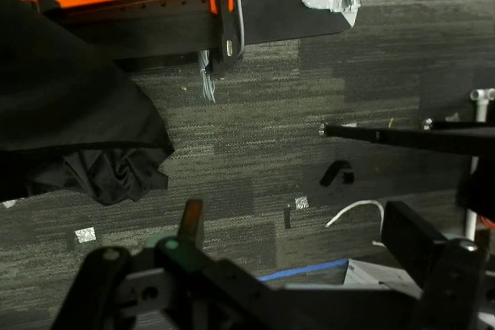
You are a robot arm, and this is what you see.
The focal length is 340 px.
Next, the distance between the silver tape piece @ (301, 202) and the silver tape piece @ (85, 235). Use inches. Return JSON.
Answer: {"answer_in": 33.4}
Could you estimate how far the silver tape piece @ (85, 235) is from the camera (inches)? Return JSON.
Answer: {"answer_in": 49.0}
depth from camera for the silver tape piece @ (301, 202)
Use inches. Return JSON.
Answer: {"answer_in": 54.3}
